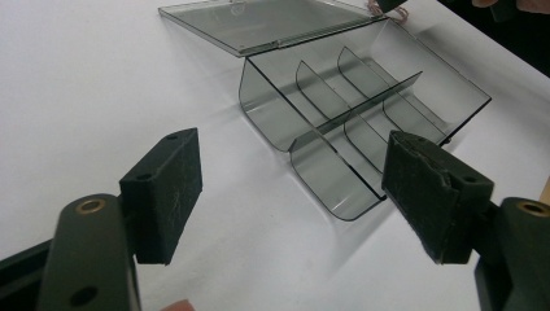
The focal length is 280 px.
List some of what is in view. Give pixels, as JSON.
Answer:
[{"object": "clear box", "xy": [362, 110]}]

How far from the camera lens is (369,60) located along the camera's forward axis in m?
0.310

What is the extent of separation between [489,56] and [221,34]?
397 millimetres

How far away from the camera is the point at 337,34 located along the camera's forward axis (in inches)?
9.33

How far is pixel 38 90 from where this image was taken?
0.179 m

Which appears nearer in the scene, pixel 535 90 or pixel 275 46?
pixel 275 46

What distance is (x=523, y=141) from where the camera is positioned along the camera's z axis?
31.2 centimetres

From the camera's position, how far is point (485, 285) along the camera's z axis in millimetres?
67

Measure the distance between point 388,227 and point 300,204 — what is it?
6.6 centimetres

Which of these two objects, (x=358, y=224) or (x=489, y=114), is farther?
(x=489, y=114)

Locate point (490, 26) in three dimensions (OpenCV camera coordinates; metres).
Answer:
(0.370, -0.222, 0.479)

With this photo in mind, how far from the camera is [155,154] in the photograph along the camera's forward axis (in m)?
0.084

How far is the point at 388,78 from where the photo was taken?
0.994ft

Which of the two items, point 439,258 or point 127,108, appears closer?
point 439,258

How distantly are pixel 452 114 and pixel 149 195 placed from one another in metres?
0.290

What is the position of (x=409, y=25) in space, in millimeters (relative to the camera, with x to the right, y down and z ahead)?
(189, -184, 393)

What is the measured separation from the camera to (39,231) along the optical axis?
5.38 inches

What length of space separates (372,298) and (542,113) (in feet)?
1.235
